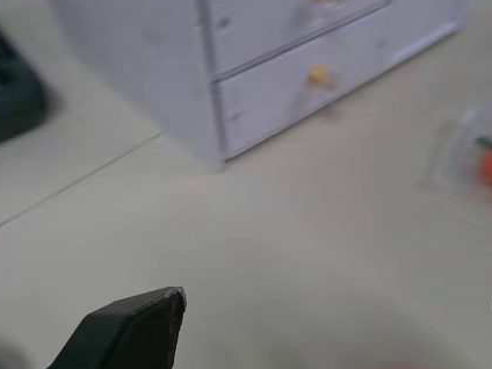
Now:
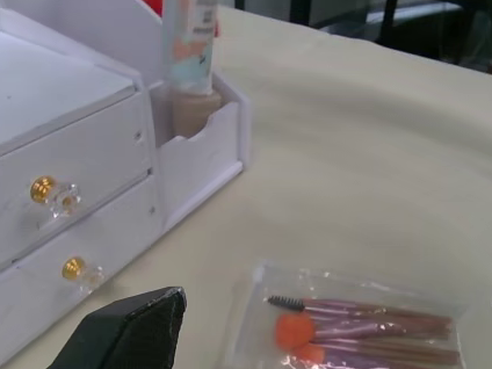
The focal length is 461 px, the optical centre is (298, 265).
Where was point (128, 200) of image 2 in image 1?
[367, 24]
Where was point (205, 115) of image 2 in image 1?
out of view
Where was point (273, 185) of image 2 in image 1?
[483, 49]
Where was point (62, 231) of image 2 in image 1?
[316, 36]
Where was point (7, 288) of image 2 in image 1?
[272, 75]
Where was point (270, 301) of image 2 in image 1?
[479, 140]
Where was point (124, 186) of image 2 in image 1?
[368, 9]
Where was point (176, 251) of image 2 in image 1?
[389, 91]
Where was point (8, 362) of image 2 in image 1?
[251, 150]
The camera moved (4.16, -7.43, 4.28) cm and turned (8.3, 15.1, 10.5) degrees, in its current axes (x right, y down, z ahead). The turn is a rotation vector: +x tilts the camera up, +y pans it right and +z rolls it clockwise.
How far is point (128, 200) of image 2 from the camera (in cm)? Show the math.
Match in image 1: (367, 24)
Lens distortion: small
Corrected for the turn = (367, 24) rotated by (-8.3, -15.1, -10.5) degrees = (208, 105)
Parallax in y = 105 - 200 = -95 px
Pixels from centre = 105 - 265 = -160 px
Depth = (focal length · move down - pixels from centre · move ahead) / parallax = (461 · (-7.43) - (-160) · 4.28) / (-95) = (-3425.23 - (-684.8)) / (-95) = -2740.43 / (-95) = 28.8 cm
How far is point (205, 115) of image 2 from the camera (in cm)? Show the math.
Match in image 1: out of view, so can't triangulate
Depth by eye ≈ 35.7 cm
